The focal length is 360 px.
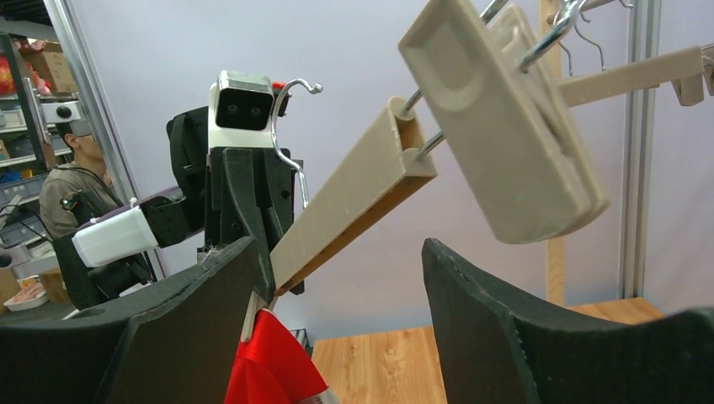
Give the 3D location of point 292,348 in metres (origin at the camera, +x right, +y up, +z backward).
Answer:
(-0.045, -0.111, -0.268)

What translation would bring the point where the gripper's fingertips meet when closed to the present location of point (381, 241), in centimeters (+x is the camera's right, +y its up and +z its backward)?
(6.6, -7.1, -62.7)

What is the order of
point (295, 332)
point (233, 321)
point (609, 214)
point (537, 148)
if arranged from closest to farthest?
point (537, 148) < point (233, 321) < point (609, 214) < point (295, 332)

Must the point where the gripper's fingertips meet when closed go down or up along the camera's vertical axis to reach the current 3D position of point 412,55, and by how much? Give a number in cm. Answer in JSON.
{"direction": "up", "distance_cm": 5.3}

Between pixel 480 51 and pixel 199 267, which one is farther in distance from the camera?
pixel 199 267

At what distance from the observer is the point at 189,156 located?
0.35m

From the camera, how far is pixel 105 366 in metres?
0.06

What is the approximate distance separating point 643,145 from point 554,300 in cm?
36.2

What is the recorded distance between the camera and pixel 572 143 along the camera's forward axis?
6.7 cm

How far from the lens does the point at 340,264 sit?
79.5cm

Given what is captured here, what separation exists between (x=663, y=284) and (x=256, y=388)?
0.80m

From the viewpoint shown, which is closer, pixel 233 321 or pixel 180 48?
pixel 233 321

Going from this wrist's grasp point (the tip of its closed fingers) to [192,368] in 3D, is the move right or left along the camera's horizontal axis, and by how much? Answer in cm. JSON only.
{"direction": "left", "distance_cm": 3.5}

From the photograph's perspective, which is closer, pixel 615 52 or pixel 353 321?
pixel 615 52

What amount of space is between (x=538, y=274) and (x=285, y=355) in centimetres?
69.0

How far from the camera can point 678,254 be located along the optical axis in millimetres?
642

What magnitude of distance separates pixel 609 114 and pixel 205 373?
810 mm

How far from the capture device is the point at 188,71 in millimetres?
689

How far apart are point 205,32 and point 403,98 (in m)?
0.69

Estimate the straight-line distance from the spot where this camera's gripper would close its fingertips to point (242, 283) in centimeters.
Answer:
4.0

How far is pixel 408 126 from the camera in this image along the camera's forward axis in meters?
0.11

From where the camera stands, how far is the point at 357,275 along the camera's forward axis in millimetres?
802

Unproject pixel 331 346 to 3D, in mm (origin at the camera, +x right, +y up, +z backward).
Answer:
(-48, -317, -781)

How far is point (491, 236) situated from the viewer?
0.76m

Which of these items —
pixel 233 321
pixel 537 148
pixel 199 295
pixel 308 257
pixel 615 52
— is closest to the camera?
pixel 537 148

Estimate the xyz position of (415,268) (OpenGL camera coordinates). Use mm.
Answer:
(135, -151, -791)

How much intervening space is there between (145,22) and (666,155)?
979 millimetres
